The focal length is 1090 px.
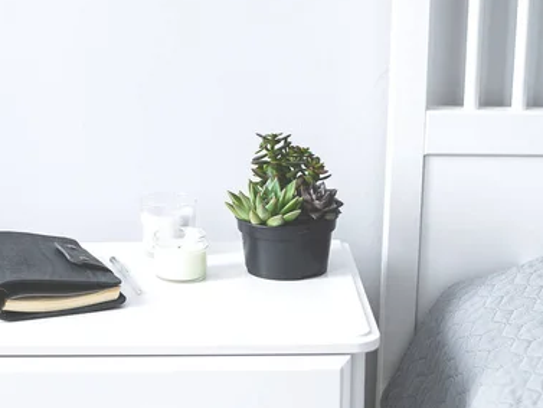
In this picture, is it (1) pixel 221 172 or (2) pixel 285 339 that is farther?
(1) pixel 221 172

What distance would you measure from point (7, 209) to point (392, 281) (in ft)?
1.91

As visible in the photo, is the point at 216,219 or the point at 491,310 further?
the point at 216,219

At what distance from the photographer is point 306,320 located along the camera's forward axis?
1248 millimetres

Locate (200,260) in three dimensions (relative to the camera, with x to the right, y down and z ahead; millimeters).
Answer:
(-88, 70, 1366)

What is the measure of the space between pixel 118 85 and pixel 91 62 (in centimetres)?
5

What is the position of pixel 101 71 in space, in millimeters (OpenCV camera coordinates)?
(-248, -194, 1588)

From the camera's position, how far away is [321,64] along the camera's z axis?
159 centimetres

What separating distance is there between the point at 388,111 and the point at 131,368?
1.94ft

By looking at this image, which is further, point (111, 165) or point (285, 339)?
point (111, 165)

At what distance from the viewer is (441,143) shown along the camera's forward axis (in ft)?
4.95

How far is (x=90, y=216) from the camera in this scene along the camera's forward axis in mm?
1639

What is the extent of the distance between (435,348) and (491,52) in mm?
448

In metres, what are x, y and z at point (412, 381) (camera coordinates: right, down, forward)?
(0.18, 0.23, 1.43)

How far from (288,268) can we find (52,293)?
30 cm

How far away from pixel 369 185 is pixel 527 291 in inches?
14.8

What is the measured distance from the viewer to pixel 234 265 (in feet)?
4.73

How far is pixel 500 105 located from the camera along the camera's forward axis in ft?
5.26

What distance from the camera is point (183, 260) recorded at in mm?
1353

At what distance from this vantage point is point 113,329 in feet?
3.99

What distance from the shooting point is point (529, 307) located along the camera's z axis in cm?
128
